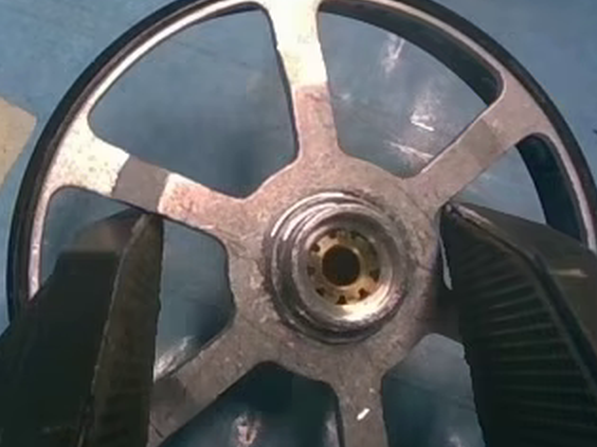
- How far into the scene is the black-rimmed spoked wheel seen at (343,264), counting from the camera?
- Approximately 10.2 centimetres.
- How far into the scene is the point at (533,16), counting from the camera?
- Approximately 16.0 centimetres.
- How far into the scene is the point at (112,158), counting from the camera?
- Approximately 10.0 centimetres.
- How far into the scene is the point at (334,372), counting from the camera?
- Approximately 10.5 centimetres.
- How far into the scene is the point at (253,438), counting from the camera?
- Approximately 11.7 centimetres.
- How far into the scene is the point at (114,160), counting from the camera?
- Approximately 10.0 centimetres.
